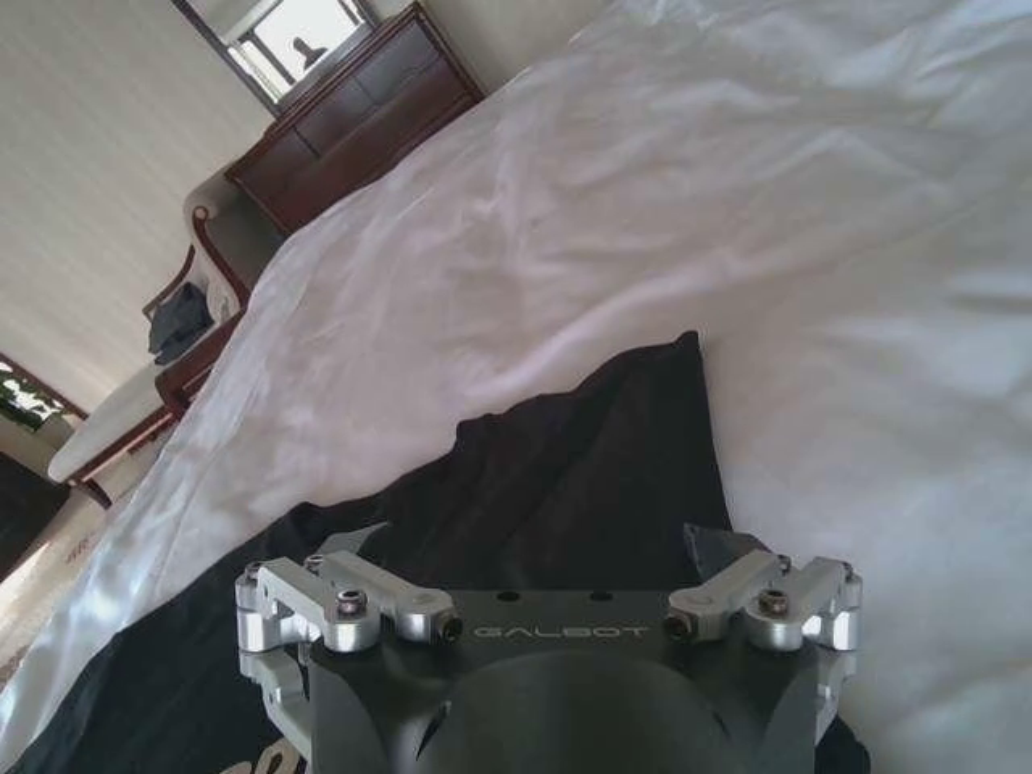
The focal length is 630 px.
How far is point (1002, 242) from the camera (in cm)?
25.9
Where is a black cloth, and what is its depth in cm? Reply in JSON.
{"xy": [181, 321], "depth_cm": 314.9}
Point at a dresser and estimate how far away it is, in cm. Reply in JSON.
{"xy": [399, 87], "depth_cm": 272.5}
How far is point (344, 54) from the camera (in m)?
3.000
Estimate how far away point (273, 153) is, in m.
2.834
